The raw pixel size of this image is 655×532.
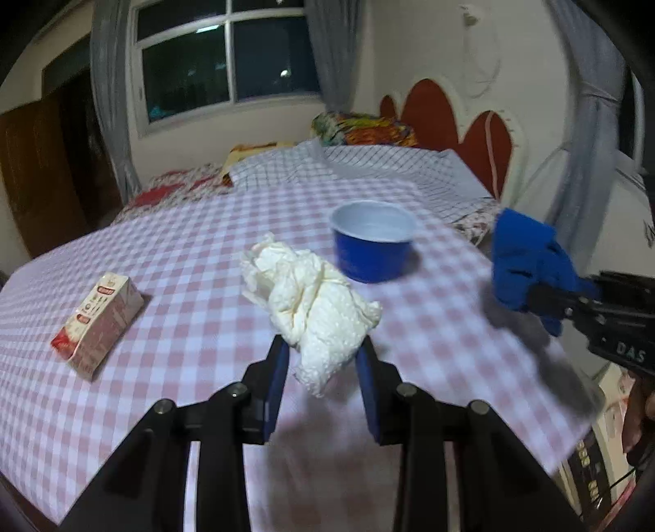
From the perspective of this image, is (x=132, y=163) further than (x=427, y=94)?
Yes

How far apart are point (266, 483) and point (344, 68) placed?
2.36 meters

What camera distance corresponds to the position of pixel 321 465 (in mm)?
112

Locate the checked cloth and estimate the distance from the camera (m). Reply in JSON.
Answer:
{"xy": [196, 262], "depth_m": 0.265}

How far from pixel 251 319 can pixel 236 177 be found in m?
1.12

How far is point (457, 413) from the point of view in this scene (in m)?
0.06

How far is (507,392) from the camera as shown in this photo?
0.429 ft

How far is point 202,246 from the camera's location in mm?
291

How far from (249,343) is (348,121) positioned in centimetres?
164.8

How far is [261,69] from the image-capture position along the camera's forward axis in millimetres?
1517

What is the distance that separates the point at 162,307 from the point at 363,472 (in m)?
0.22

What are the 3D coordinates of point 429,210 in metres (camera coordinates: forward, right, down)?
(0.352, 0.171, -0.105)

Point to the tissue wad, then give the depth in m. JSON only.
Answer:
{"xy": [311, 303], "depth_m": 0.118}

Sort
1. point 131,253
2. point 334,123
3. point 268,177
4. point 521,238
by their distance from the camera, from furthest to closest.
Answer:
point 334,123 > point 268,177 > point 131,253 > point 521,238

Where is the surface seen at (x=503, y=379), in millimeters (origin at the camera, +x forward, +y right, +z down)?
(139, 138, 76)

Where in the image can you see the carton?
(98, 323)

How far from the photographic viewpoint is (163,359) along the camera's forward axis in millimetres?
166

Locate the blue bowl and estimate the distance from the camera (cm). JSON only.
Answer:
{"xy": [372, 242], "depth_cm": 19.9}

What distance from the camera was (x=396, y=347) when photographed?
17.3 cm

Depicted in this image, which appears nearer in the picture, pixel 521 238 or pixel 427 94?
pixel 521 238

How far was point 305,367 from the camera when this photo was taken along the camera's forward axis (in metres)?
0.10
